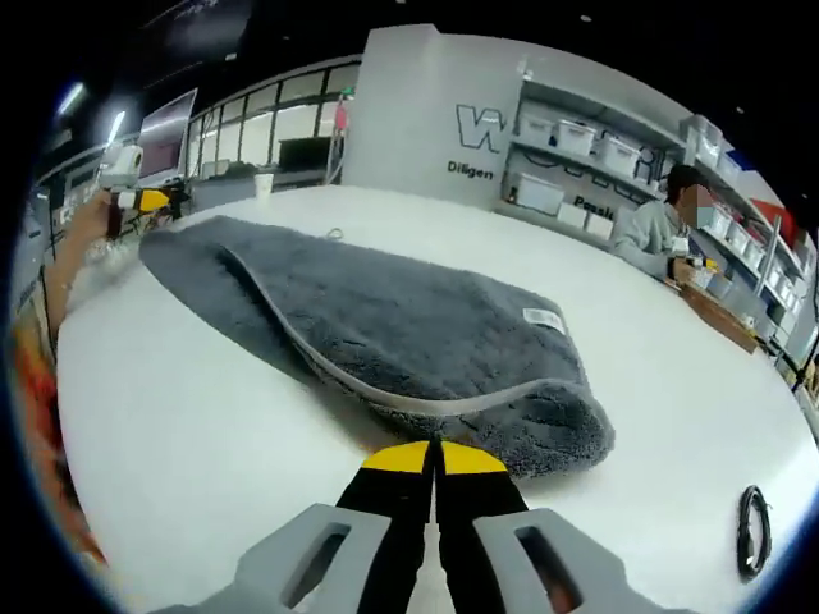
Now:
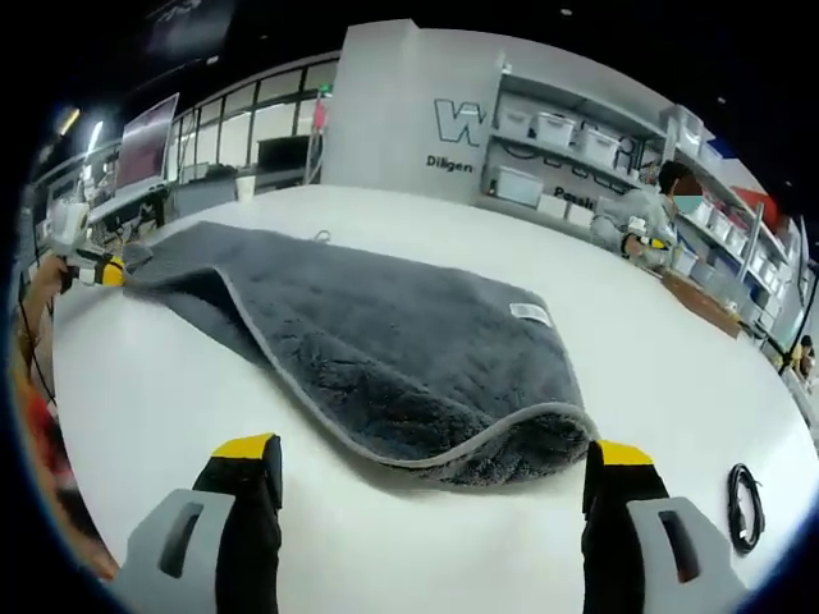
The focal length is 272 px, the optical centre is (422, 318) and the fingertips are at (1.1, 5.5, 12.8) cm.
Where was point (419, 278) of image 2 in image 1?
[430, 279]
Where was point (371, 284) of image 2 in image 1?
[382, 283]
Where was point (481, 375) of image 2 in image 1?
[486, 381]
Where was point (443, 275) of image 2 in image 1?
[455, 277]
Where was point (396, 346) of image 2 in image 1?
[400, 346]
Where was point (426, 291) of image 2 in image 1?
[437, 292]
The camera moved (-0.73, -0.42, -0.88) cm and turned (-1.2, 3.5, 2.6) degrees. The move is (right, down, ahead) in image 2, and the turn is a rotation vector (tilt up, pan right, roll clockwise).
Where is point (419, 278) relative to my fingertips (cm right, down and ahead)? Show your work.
In image 1: (430, 279)
Lens distortion: small
Corrected for the turn = (430, 279) rotated by (1.2, -3.5, -2.6) degrees = (411, 273)
Shift in x = 411 - 419 = -8 px, too small to triangulate
Estimated depth: about 32.8 cm
Right of the camera: about -0.4 cm
Down from the camera: about -5.0 cm
Offset = (right, down, depth) - fingertips = (-0.4, -5.0, 32.8) - (1.1, 5.5, 12.8) = (-1.5, -10.5, 20.0) cm
Between the fingers? no
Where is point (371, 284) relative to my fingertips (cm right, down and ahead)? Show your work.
In image 1: (382, 283)
Lens distortion: small
Corrected for the turn = (382, 283) rotated by (1.2, -3.5, -2.6) degrees = (363, 279)
Shift in x = 363 - 371 = -8 px, too small to triangulate
Estimated depth: about 29.7 cm
Right of the camera = (x - centre x) * depth / focal length = (371 - 422) * 29.7 / 272 = -5.6 cm
Down from the camera = (y - centre y) * depth / focal length = (284 - 318) * 29.7 / 272 = -3.7 cm
Offset = (right, down, depth) - fingertips = (-5.6, -3.7, 29.7) - (1.1, 5.5, 12.8) = (-6.7, -9.2, 16.9) cm
Between the fingers? no
